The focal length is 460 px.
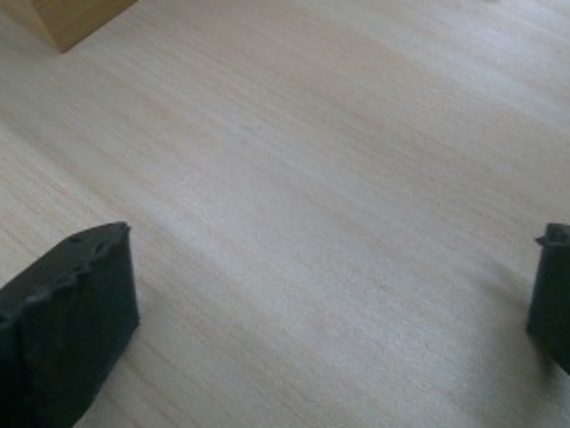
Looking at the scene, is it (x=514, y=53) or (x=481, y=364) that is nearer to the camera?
(x=481, y=364)

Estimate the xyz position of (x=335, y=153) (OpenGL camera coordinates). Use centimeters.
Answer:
(1.3, 1.6, -11.9)

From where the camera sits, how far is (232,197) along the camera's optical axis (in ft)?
0.37

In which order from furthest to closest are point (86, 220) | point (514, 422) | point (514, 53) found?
point (514, 53)
point (86, 220)
point (514, 422)

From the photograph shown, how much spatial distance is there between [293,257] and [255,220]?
13 mm

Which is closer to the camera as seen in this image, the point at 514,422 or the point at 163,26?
the point at 514,422

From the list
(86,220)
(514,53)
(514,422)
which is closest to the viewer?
(514,422)

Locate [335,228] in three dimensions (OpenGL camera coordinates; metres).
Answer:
(0.012, -0.003, -0.110)

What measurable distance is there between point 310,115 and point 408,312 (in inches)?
2.28

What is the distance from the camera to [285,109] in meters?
0.13

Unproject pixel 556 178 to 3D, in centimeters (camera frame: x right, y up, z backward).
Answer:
(7.0, 0.9, -11.6)

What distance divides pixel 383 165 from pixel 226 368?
6.3 centimetres

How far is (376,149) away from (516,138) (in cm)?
3.8

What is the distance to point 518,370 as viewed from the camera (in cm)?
9.6

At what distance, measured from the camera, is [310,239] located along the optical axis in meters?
0.11

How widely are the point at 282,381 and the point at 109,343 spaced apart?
1.45 inches

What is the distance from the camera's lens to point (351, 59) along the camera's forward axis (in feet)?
0.44

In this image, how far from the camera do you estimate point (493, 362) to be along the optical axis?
0.10 m

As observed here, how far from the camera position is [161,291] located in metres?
0.10

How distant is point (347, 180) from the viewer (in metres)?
0.12

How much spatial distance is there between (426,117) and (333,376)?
73 millimetres

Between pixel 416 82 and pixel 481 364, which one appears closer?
pixel 481 364

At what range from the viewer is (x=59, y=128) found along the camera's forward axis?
123mm
